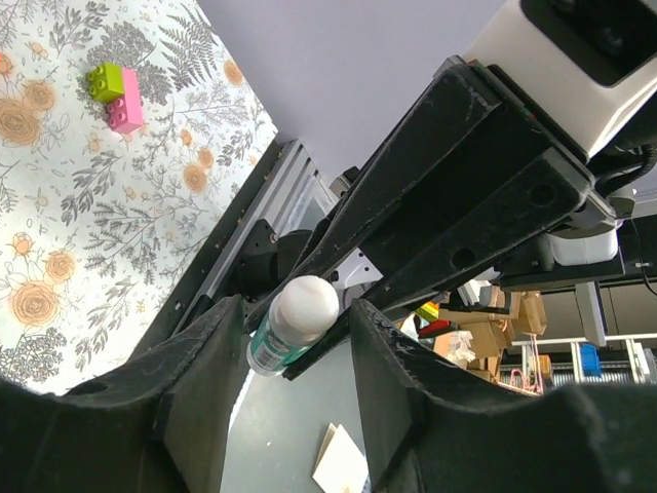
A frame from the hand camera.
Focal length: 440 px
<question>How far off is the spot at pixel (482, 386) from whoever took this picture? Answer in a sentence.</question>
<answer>Along the camera's viewing axis, the spot at pixel (482, 386) is 3.0 inches out.</answer>
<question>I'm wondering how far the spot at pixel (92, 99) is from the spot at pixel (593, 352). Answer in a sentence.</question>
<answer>The vector from the spot at pixel (593, 352) to the spot at pixel (92, 99) has a length of 175.8 inches.</answer>
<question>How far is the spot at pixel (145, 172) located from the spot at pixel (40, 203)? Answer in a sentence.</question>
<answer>The distance of the spot at pixel (145, 172) from the spot at pixel (40, 203) is about 5.3 inches.</answer>
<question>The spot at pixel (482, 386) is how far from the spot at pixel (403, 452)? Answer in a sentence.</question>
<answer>Taking depth into account, the spot at pixel (403, 452) and the spot at pixel (482, 386) are 0.7 inches apart.</answer>
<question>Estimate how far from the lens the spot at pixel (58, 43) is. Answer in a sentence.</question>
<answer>The distance between the camera and the spot at pixel (58, 43) comes out to 17.6 inches.</answer>
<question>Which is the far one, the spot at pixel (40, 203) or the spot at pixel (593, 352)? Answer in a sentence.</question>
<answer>Comparing the spot at pixel (40, 203) with the spot at pixel (593, 352), the object at greater depth is the spot at pixel (593, 352).</answer>
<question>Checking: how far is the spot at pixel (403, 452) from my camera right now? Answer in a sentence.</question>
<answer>As far as I can tell, the spot at pixel (403, 452) is 2.7 inches from the camera.</answer>
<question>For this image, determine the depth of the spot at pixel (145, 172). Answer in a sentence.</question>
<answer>Along the camera's viewing axis, the spot at pixel (145, 172) is 20.2 inches out.</answer>
